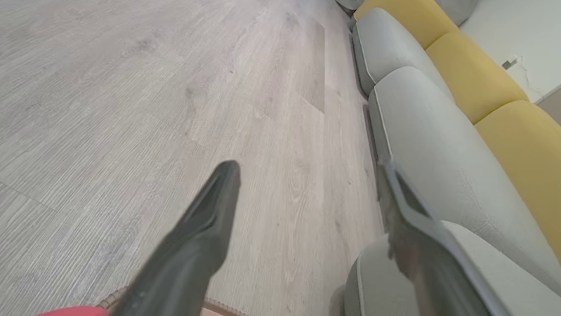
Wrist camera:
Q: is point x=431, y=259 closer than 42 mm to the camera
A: No
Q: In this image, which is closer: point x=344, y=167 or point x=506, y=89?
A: Point x=344, y=167
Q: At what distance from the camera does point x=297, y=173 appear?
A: 1025 mm
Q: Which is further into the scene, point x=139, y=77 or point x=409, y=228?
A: Point x=139, y=77
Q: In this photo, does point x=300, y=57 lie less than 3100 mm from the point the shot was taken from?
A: Yes
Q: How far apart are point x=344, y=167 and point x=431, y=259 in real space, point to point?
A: 1183 mm
